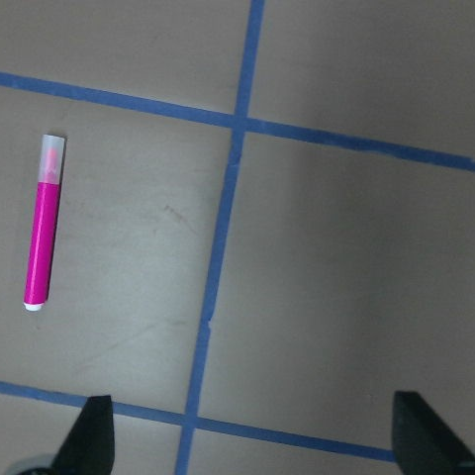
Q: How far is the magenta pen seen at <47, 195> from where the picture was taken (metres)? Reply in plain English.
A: The estimated depth of the magenta pen seen at <47, 195> from the camera is 0.343 metres.
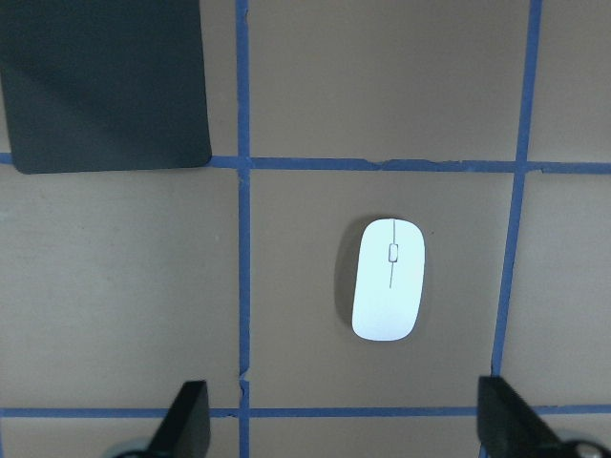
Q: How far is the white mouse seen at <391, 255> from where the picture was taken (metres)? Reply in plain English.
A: The estimated depth of the white mouse seen at <391, 255> from the camera is 0.379 metres.
